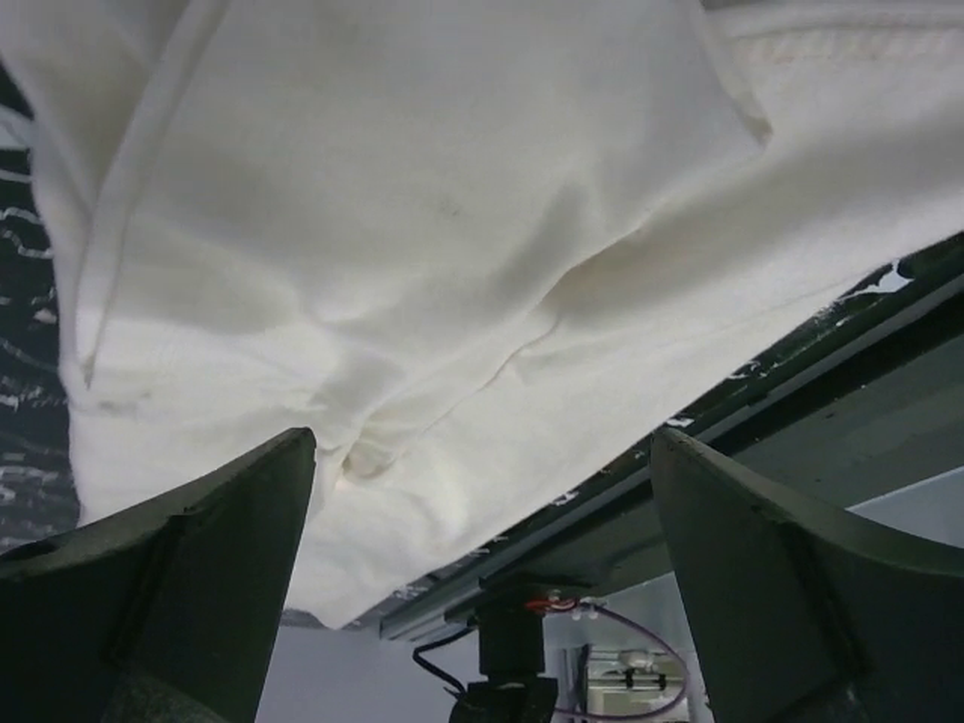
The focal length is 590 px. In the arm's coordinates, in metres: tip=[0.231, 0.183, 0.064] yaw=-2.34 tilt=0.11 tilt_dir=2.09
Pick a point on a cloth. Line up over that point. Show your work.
Cloth: at (460, 237)
Where the gripper would land: (485, 311)
Gap right in the picture ≈ -0.007 m
Gap up in the picture ≈ 0.023 m
Picture right, in the arm's axes = (cos(yaw), sin(yaw)) = (cos(-2.34), sin(-2.34)) = (-0.696, -0.718)
Picture up, in the arm's axes = (-sin(yaw), cos(yaw)) = (0.718, -0.696)
Move = gap right * picture right + gap up * picture up = -0.007 * (-0.696, -0.718) + 0.023 * (0.718, -0.696) = (0.021, -0.011) m
Goal = tip + move = (0.231, 0.183) + (0.021, -0.011) = (0.252, 0.172) m
Distance to move = sqrt(0.021^2 + (-0.011)^2) = 0.024 m
Lined up before the move (within 0.02 m)? 0.024 >= 0.02, so no
